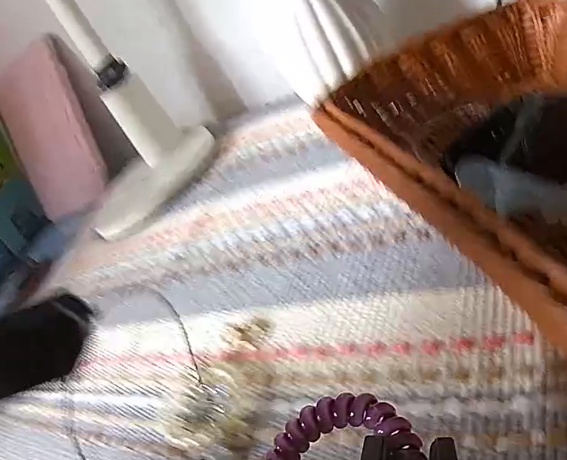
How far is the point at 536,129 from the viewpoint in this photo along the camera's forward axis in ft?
0.524

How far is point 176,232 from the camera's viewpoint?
39.0 cm

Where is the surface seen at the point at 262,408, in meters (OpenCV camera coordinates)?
(-0.012, 0.079, 0.204)

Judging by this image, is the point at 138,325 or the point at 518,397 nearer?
the point at 518,397

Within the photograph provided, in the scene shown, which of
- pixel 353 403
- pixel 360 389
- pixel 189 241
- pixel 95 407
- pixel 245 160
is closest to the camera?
pixel 353 403

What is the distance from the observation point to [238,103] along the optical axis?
1.781ft

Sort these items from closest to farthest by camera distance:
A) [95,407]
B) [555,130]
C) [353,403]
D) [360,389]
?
[353,403] < [555,130] < [360,389] < [95,407]

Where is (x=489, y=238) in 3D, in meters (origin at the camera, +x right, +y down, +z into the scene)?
(0.056, 0.001, 0.121)

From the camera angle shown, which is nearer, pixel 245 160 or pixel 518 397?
pixel 518 397

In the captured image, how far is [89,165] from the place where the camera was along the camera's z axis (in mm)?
607

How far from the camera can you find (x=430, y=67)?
0.275m

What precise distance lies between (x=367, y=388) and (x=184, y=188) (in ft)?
1.049

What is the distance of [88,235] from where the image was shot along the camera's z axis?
0.528 m

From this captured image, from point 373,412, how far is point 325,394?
6.9 centimetres

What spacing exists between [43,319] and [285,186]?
9.92 inches

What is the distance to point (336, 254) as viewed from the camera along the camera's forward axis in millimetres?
257

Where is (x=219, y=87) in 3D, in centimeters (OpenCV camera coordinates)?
(-8.1, -16.7, 53.7)

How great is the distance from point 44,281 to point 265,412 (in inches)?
17.07

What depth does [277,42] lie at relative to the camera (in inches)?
14.30

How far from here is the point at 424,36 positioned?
0.277 m

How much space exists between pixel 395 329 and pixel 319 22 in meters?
0.241

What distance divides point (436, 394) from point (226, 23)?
1.447 feet

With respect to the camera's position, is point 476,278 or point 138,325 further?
point 138,325
